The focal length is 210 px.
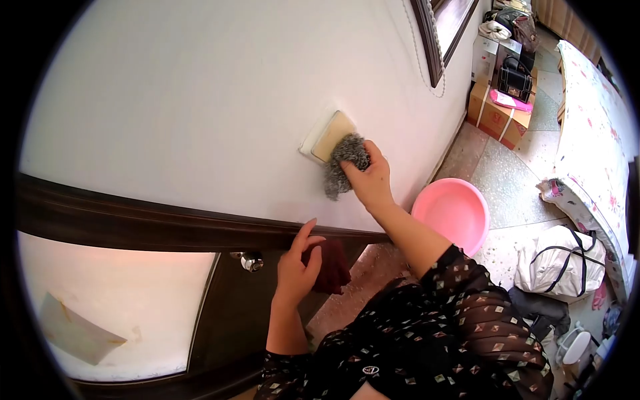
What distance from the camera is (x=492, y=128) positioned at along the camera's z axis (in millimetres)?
871

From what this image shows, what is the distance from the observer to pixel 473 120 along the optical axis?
97.7 centimetres

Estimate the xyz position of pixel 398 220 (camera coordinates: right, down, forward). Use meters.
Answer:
(0.095, 0.017, 0.278)

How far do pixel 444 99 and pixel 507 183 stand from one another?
0.776 meters

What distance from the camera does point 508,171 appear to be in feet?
2.936

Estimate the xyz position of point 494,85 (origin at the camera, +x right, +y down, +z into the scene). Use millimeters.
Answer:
(896, -672, 695)

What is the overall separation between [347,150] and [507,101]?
107.1 centimetres

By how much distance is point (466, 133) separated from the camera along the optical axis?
1046mm

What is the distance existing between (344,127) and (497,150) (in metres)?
1.238

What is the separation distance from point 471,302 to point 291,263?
262 mm

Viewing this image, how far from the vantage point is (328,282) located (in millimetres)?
324

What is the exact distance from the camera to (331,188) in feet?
1.038

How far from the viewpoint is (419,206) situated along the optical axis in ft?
2.612

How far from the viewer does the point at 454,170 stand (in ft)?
3.481

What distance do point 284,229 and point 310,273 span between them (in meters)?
0.081

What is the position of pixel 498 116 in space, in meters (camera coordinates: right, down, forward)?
(0.905, -0.492, 0.742)

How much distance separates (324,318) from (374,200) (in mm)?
1356

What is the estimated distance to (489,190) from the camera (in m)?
0.946
